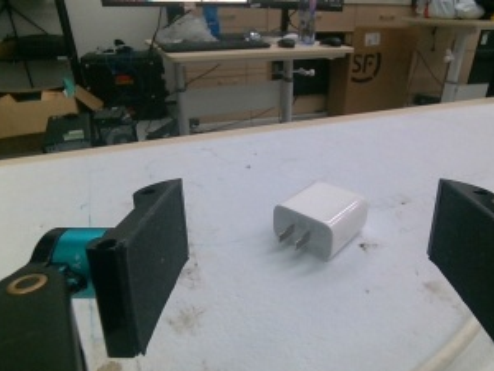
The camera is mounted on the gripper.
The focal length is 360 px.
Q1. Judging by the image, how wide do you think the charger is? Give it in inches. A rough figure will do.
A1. 2 in

